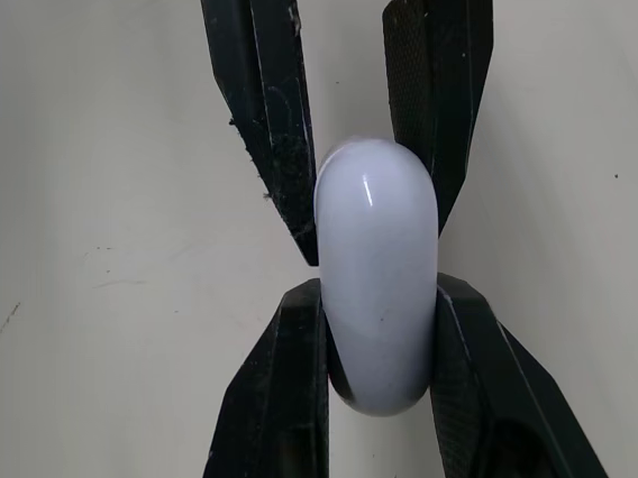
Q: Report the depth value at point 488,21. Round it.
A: About 8 centimeters from the camera.
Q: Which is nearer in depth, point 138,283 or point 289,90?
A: Point 289,90 is the nearer one.
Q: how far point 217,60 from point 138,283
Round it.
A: approx 14 centimeters
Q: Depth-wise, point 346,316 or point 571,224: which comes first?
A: Pretty sure it's point 346,316.
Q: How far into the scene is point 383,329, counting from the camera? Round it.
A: Somewhere near 7 centimeters.
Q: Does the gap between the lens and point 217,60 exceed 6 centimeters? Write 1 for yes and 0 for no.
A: 1
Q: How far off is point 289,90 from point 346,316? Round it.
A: About 4 centimeters apart.
